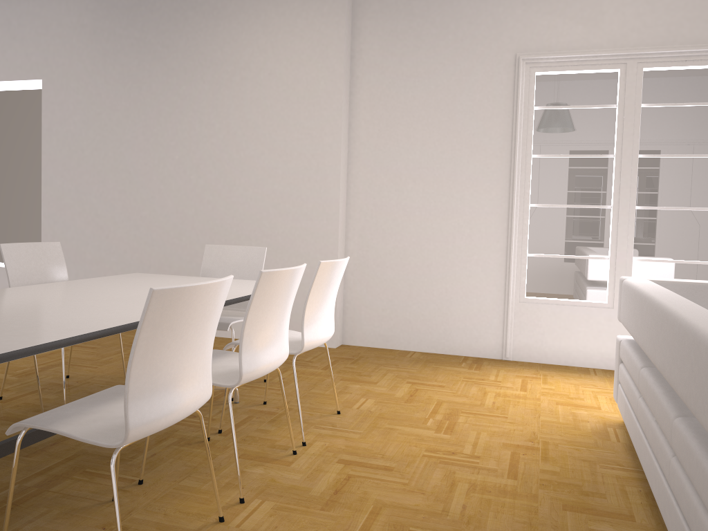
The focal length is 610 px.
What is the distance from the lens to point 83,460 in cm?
280

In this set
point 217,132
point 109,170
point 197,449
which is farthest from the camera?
point 109,170

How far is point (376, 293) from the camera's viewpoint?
545 cm

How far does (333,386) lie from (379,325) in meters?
1.92

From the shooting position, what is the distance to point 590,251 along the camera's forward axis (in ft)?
16.2

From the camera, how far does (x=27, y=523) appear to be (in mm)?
2222

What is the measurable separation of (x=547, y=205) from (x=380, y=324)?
1.75 metres

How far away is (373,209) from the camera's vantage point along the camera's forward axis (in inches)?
213

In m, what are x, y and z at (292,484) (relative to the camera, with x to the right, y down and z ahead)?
(-0.26, 0.99, 2.62)

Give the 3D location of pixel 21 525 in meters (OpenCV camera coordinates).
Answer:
(-1.20, 0.98, 2.21)

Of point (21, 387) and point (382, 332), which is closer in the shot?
point (21, 387)

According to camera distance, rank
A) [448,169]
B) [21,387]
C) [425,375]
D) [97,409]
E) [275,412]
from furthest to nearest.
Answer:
1. [448,169]
2. [425,375]
3. [21,387]
4. [275,412]
5. [97,409]

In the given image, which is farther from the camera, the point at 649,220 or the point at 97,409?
the point at 649,220

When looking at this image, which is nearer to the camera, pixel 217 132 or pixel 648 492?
pixel 648 492

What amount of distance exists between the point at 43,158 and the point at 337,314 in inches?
137

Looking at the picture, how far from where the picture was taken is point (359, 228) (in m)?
5.46

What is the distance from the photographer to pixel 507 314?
510cm

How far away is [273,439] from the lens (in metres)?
3.14

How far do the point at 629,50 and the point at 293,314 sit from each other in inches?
137

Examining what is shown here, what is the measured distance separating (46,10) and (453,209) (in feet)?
14.9

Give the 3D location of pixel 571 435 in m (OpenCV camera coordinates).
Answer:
(1.18, 1.00, 3.33)

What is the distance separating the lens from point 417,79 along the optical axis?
5256mm

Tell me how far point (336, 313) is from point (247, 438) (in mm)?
2307
